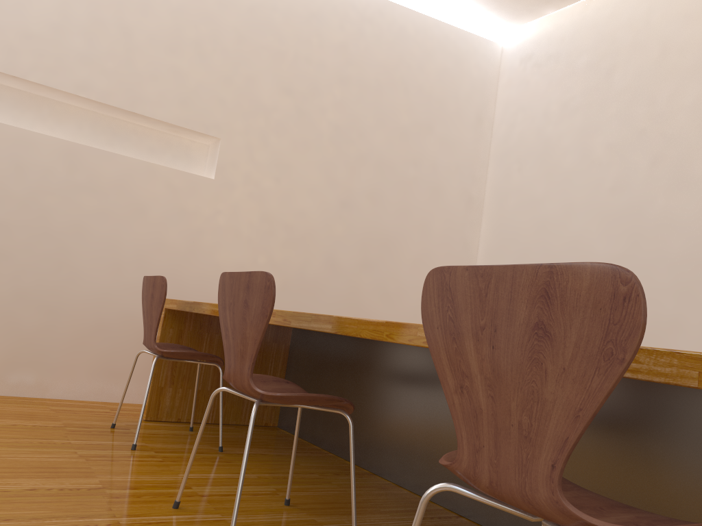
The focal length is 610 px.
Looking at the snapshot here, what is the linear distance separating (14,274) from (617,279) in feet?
10.5

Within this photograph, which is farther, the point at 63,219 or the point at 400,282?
the point at 400,282

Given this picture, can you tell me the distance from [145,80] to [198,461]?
226 centimetres

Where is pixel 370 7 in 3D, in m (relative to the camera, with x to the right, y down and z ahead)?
(0.14, -1.84, 4.38)

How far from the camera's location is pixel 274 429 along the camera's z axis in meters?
3.29

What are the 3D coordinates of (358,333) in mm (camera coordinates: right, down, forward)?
(18, 178, 1527)

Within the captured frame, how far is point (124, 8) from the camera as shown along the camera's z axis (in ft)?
11.4

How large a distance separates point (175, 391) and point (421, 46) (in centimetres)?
311

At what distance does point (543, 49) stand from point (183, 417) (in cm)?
373

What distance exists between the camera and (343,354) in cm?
292

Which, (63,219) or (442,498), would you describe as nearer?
(442,498)

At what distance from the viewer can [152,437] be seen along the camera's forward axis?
2636mm

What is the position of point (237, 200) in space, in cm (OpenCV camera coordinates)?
(-71, -39, 381)

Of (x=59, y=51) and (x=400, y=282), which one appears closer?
(x=59, y=51)

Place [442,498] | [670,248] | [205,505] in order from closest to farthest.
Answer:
[205,505]
[442,498]
[670,248]

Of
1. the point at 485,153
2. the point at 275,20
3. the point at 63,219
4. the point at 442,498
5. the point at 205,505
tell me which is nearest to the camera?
the point at 205,505

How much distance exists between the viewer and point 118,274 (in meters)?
3.43

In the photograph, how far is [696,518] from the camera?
4.80 feet

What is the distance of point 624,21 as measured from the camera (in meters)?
4.10

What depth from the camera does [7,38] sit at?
3.16 m

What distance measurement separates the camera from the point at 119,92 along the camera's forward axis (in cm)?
345

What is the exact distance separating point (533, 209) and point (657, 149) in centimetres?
97

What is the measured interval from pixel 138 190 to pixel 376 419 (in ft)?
6.36
